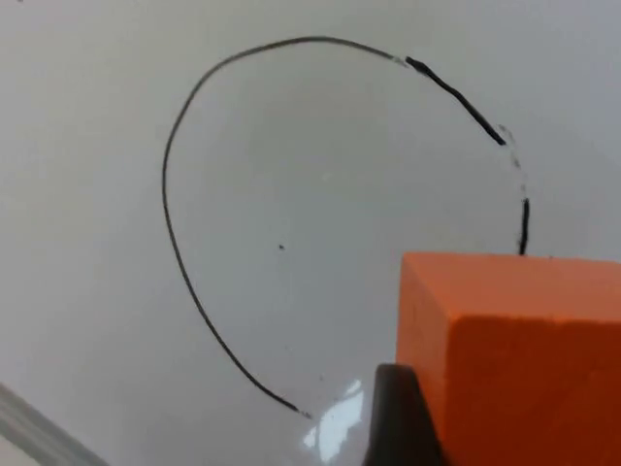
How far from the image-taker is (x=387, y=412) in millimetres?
95

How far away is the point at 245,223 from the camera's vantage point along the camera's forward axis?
219 mm

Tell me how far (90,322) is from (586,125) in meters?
0.20

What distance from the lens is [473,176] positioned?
216 mm

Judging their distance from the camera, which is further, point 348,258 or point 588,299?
point 348,258

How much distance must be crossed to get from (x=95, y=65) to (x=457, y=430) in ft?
0.63

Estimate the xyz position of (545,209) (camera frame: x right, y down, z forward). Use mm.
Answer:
(86, -15, 216)

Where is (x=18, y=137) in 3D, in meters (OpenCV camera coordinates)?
(-0.108, -0.042, 0.222)

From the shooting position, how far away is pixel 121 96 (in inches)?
8.64

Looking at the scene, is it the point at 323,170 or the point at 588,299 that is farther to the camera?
the point at 323,170

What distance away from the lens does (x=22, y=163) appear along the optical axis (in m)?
0.22

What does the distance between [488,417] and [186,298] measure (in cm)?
15.4

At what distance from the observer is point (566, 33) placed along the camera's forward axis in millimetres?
213

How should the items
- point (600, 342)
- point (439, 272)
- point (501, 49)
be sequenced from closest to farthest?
1. point (600, 342)
2. point (439, 272)
3. point (501, 49)

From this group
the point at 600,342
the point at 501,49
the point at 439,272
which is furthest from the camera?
the point at 501,49

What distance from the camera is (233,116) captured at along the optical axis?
8.55 inches

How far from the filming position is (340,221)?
0.714 feet

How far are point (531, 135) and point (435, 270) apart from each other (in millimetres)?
118

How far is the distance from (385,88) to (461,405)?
0.15 metres

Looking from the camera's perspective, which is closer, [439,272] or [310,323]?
[439,272]

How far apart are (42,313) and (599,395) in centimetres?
20.1

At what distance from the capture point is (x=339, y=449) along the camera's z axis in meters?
0.23

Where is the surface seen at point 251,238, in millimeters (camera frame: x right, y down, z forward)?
(-21, -4, 220)
